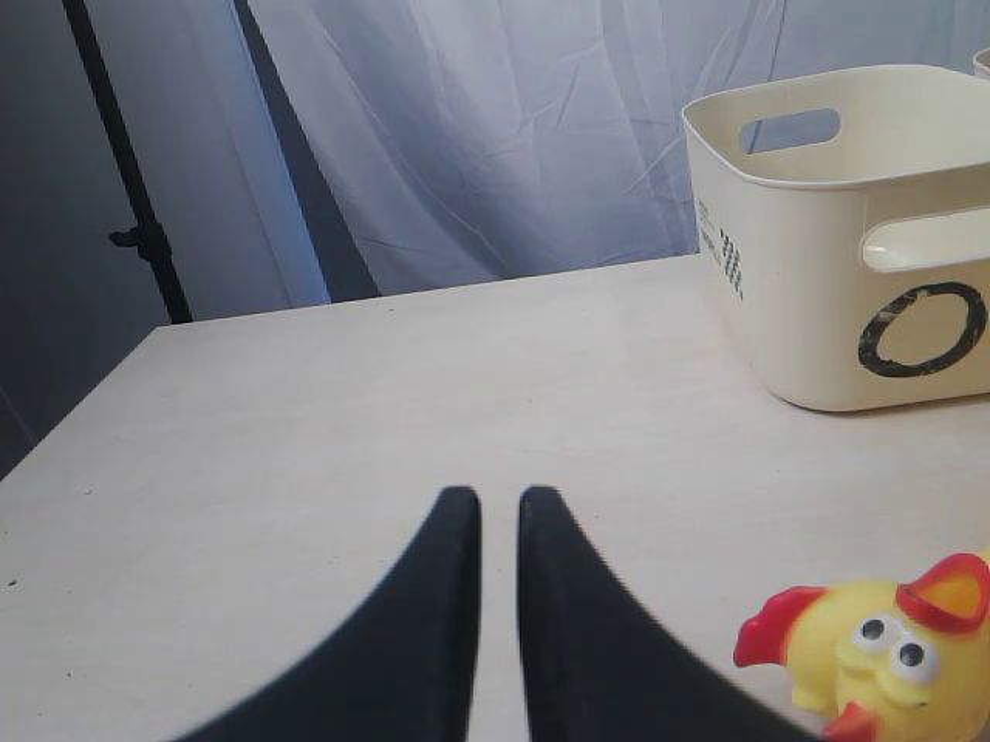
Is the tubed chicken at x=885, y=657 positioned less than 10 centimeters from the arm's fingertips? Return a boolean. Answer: False
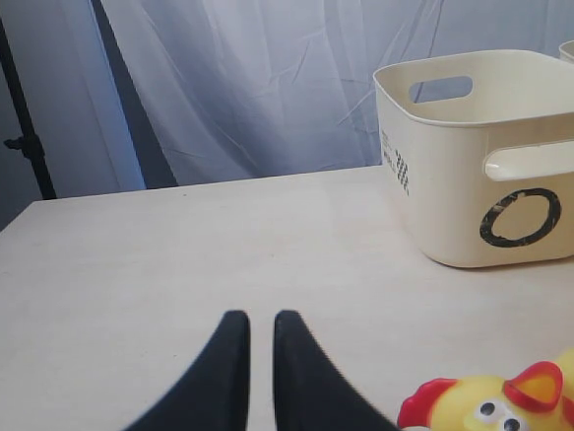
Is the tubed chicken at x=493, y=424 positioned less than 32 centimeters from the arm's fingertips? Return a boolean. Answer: True
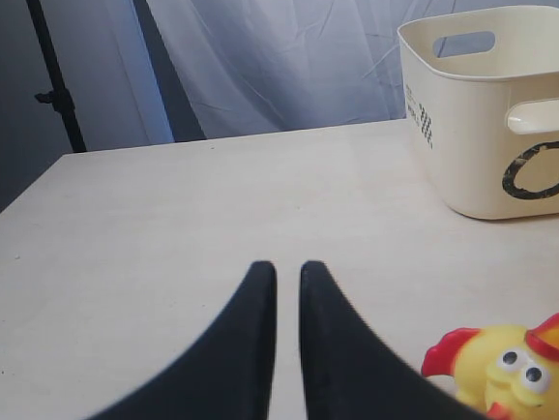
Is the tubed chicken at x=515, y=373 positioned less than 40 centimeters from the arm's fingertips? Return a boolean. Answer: True
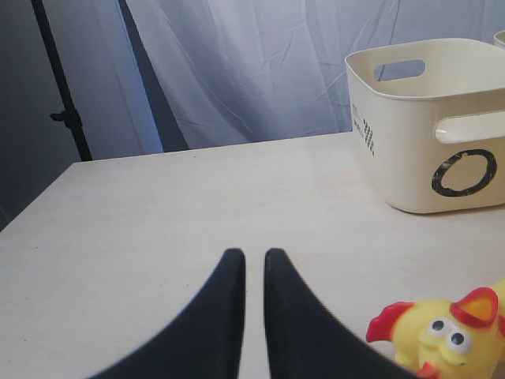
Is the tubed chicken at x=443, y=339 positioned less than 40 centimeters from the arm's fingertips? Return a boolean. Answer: True
